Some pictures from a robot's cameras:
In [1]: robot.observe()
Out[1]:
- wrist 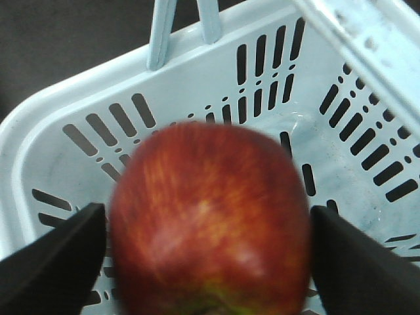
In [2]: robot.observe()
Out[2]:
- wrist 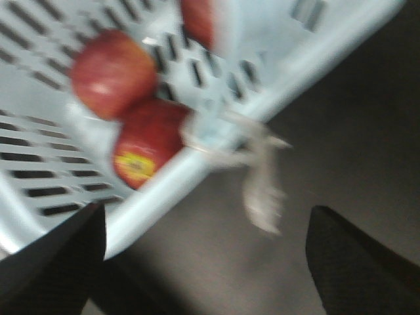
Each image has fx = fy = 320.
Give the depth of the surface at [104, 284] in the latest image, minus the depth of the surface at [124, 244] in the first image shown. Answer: 18 centimeters.
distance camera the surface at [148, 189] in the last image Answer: 19 centimeters.
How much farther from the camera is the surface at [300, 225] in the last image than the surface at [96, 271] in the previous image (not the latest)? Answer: 19 centimeters.
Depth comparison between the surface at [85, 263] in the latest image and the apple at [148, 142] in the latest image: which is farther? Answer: The apple at [148, 142] in the latest image.
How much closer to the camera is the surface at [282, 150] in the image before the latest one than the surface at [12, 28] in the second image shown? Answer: 11 centimeters.
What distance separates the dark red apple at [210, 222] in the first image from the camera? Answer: 9 centimeters.
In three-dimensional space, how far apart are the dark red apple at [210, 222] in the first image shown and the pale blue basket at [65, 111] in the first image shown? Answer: 14 centimeters.
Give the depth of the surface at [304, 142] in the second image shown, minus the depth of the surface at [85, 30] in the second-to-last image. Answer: -11 centimeters.
